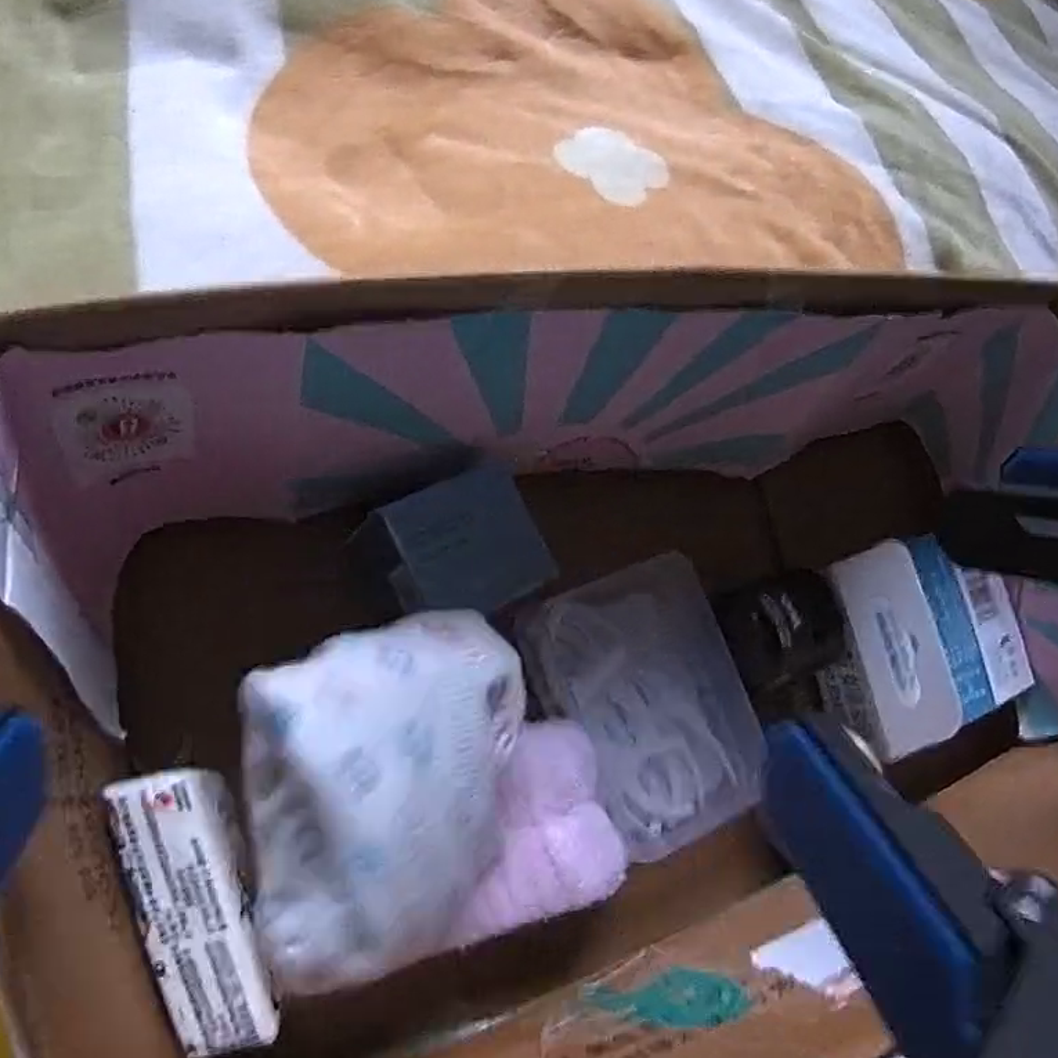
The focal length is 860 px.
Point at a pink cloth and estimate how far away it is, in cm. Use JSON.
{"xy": [546, 847], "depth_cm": 19.1}
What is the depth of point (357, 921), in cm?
16.7
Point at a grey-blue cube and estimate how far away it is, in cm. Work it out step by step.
Location: (450, 529)
Opposite edges: (371, 593), (532, 516)
Size in the image = sqrt((532 - 371)**2 + (593 - 516)**2) = 178 px
Physical size ~ 4.6 cm
Distance from the camera = focal length * physical size / size in the image = 860 * 4.6 / 178 = 22.2 cm
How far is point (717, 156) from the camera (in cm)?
30.0
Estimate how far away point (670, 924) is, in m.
0.212
